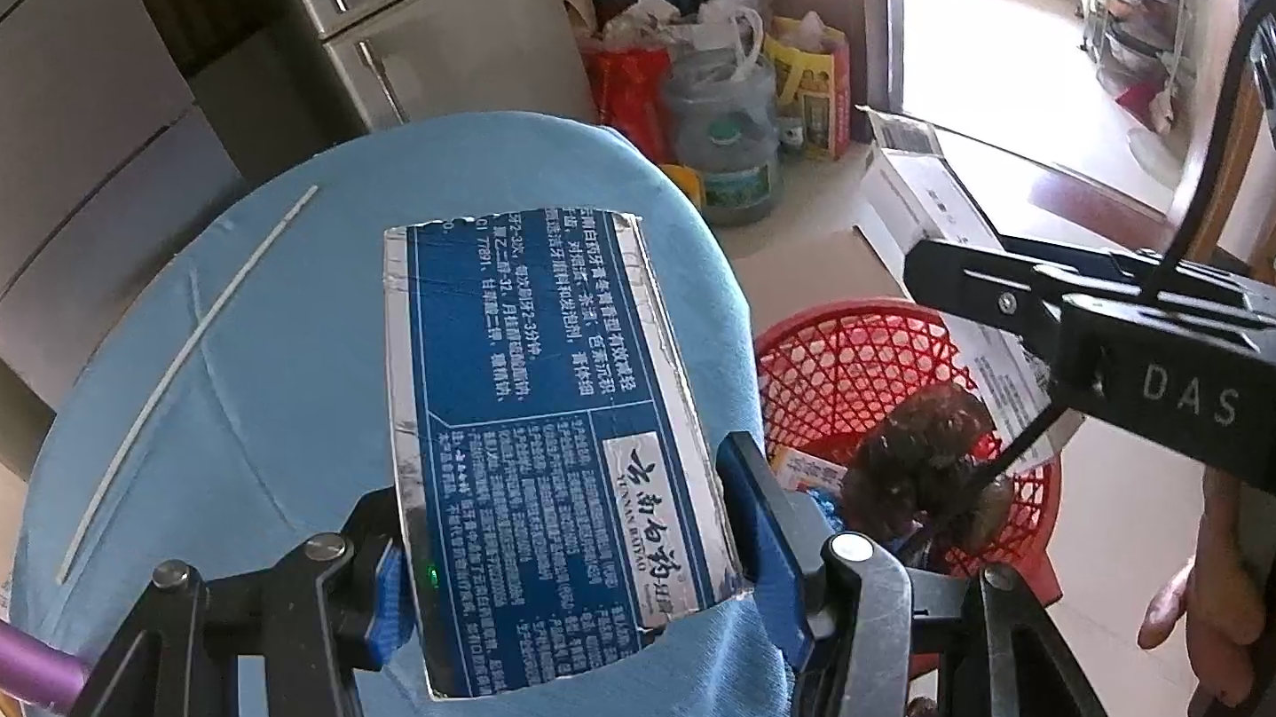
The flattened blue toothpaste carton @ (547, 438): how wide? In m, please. 0.053m.
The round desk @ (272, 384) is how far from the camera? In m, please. 0.387m.
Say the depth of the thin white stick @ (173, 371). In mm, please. 443mm.
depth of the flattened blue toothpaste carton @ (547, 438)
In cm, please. 9.0cm.
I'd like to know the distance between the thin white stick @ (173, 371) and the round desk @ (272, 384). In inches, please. 7.1in.
